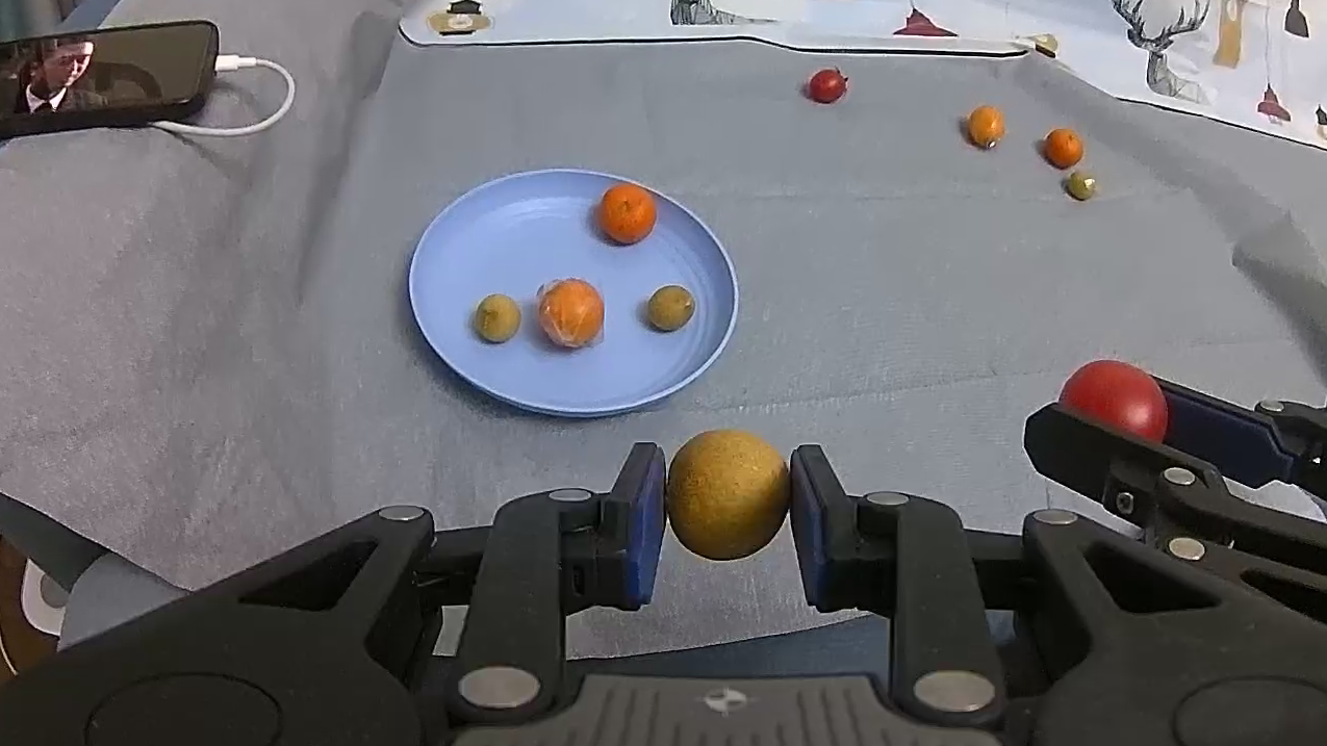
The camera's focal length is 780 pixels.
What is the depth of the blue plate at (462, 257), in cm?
46.7
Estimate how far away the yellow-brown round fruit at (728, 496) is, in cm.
13.8
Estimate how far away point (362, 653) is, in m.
0.060
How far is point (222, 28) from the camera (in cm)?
35.9
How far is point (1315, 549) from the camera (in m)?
0.102
